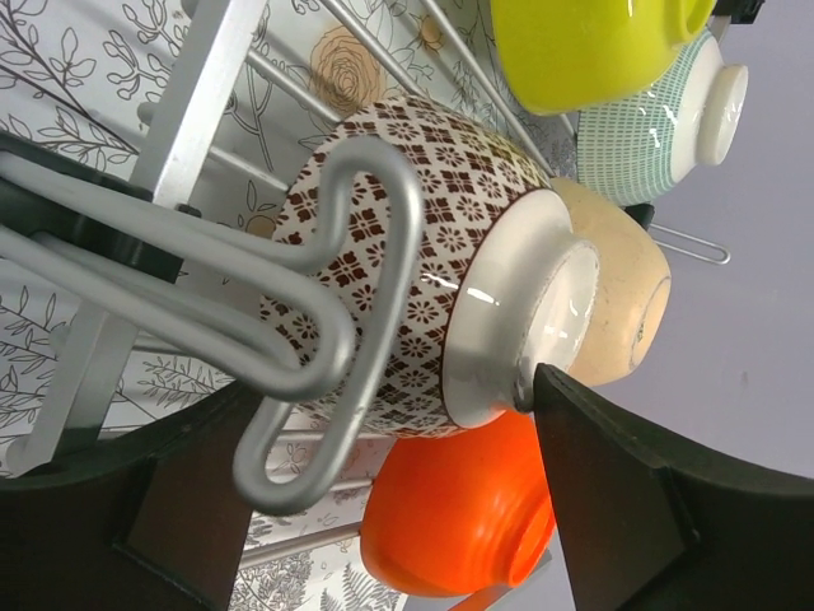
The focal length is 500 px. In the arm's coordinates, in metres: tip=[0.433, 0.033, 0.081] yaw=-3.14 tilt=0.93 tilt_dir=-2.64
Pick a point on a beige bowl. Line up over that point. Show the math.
Beige bowl: at (634, 270)
Where the gripper would land: (402, 375)
Offset right in the image ≈ 0.128 m
Offset up in the image ≈ 0.001 m
Image right, in the arm's axes = (cos(yaw), sin(yaw)) = (cos(-3.14), sin(-3.14)) = (-1.000, -0.002)
Image up, in the arm's axes = (-sin(yaw), cos(yaw)) = (0.002, -1.000)
Move = offset right * image right + offset up * image up = 0.128 * (-1.000, -0.002) + 0.001 * (0.002, -1.000) = (-0.128, -0.001) m
Target = tip + move = (0.433, 0.033) + (-0.128, -0.001) = (0.305, 0.032) m
Length of the move = sqrt((-0.128)^2 + (-0.001)^2) = 0.128 m
Lined up before the move (within 0.02 m)? 0.128 >= 0.02, so no
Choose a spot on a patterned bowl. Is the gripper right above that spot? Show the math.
Patterned bowl: at (504, 285)
Where the gripper would land: (402, 375)
Offset right in the image ≈ 0.000 m
Offset up in the image ≈ 0.039 m
Image right, in the arm's axes = (cos(yaw), sin(yaw)) = (cos(-3.14), sin(-3.14)) = (-1.000, -0.002)
Image up, in the arm's axes = (-sin(yaw), cos(yaw)) = (0.002, -1.000)
Move = offset right * image right + offset up * image up = 0.000 * (-1.000, -0.002) + 0.039 * (0.002, -1.000) = (0.000, -0.039) m
Target = tip + move = (0.433, 0.033) + (0.000, -0.039) = (0.433, -0.006) m
Length of the move = sqrt(0.000^2 + (-0.039)^2) = 0.039 m
Lined up (within 0.02 m)? 0.039 >= 0.02, so no
